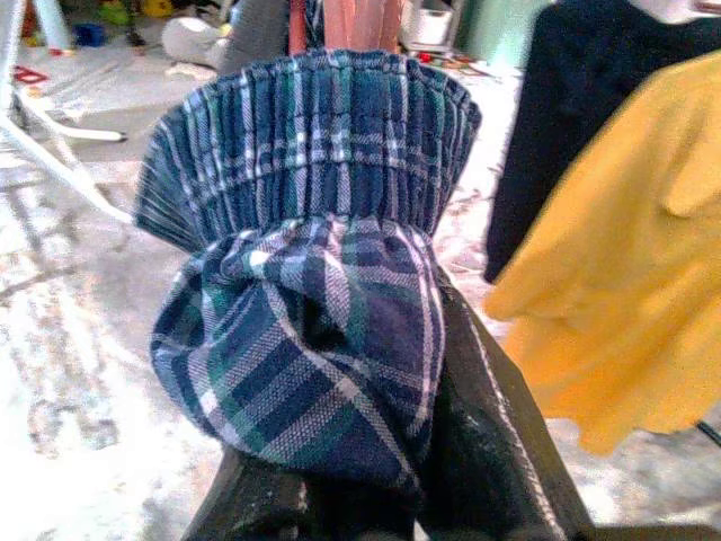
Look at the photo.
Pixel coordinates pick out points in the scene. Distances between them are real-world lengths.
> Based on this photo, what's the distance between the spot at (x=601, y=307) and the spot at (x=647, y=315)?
about 4.6 cm
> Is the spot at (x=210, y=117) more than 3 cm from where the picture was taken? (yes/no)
yes
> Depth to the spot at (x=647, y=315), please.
about 50.4 cm
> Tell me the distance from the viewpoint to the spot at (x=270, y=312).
about 5.9 cm
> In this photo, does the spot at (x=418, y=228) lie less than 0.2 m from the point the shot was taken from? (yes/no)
yes
